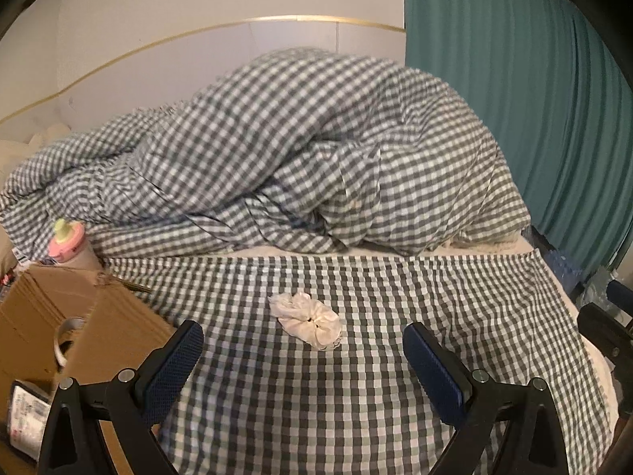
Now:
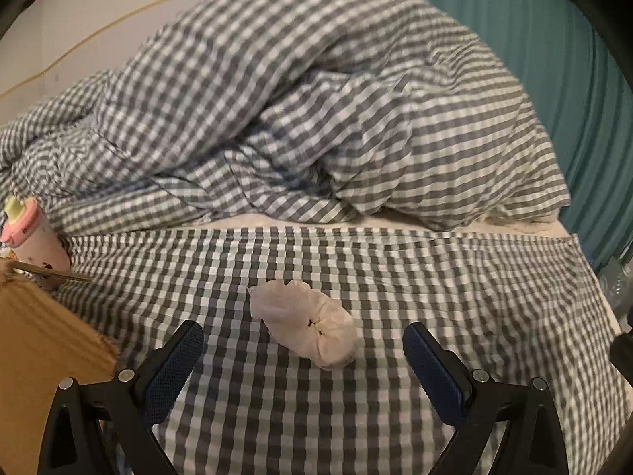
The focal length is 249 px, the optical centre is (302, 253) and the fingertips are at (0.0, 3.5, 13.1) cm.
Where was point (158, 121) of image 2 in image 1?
[195, 174]
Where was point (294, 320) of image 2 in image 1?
[300, 317]
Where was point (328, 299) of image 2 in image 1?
[322, 304]
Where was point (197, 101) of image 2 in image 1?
[226, 162]
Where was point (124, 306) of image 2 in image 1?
[169, 313]
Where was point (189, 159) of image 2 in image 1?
[219, 204]
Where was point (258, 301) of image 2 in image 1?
[276, 304]
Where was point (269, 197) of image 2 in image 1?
[279, 234]
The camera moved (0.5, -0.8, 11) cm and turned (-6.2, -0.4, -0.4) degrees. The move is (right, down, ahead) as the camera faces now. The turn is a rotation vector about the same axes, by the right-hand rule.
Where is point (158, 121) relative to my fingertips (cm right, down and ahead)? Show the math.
In image 1: (195, 174)
Lens distortion: too large to triangulate
Depth by eye: about 22.1 cm
Right of the camera: about -16.7 cm
Down from the camera: about -15.2 cm
From the fingertips = (right, down, depth) - fingertips = (-16.7, -15.2, 22.1) - (0.0, 3.5, 13.1) = (-16.7, -18.7, 9.0) cm
Between the fingers? no
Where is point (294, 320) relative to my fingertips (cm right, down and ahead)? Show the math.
In image 1: (300, 317)
Lens distortion: small
With the camera's turn undone = (300, 317) rotated by (6.2, 0.4, 0.4) degrees = (301, 289)
Shift in y = 289 - 320 = -31 px
Pixels from centre = 289 - 253 = 36 px
Depth = (focal length * move down - pixels from centre * move ahead) / shift = (249 * (-0.8) - 36 * 11) / (-31) = (-199.2 - 396) / (-31) = -595.2 / (-31) = 19.2 cm
Right of the camera: about -0.7 cm
Down from the camera: about 5.3 cm
From the fingertips = (right, down, depth) - fingertips = (-0.7, 5.3, 19.2) - (0.0, 3.5, 13.1) = (-0.7, 1.8, 6.1) cm
Between the fingers? no
